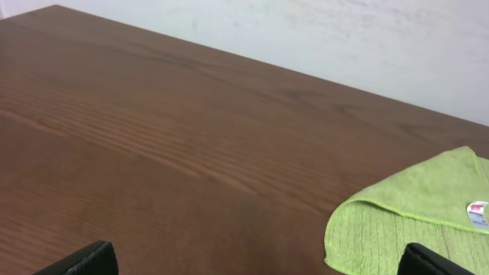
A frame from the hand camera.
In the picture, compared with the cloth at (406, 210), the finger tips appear lower.
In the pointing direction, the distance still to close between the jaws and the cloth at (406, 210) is 21.2 cm.
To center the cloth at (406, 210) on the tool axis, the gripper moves 17.2 cm to the right and 14.4 cm down.
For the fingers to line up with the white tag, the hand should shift 27.3 cm to the right.
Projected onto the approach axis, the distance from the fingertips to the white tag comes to 23.7 cm.
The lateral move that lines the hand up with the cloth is 17.2 cm to the right.
